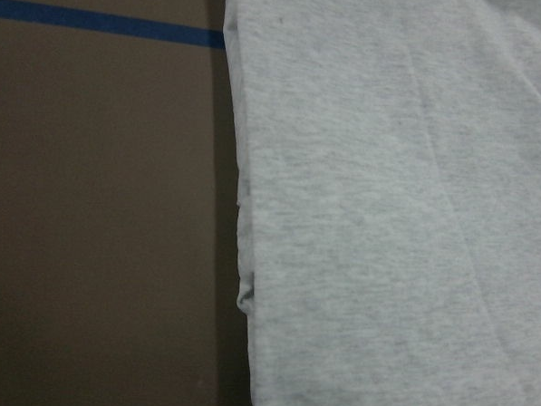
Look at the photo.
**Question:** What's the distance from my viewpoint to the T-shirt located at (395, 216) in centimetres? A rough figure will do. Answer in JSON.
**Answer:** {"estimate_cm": 19}

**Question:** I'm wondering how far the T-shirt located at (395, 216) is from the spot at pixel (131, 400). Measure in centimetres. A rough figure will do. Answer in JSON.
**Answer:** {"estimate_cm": 13}

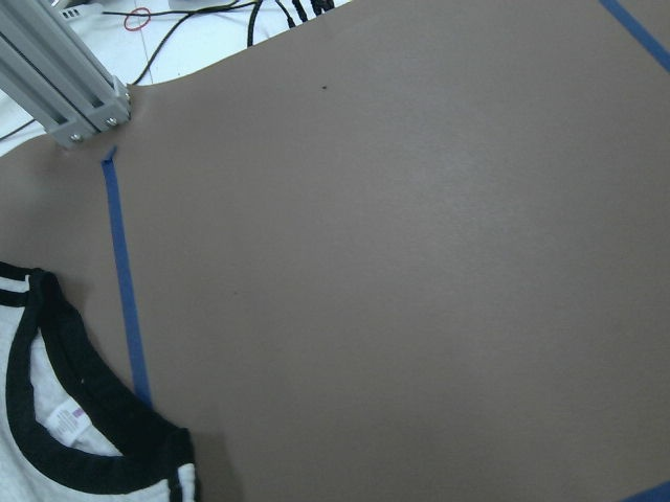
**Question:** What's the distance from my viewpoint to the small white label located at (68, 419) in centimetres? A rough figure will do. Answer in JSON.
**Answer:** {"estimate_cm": 30}

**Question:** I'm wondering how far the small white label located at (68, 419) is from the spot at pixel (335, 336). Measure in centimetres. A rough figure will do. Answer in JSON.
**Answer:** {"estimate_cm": 18}

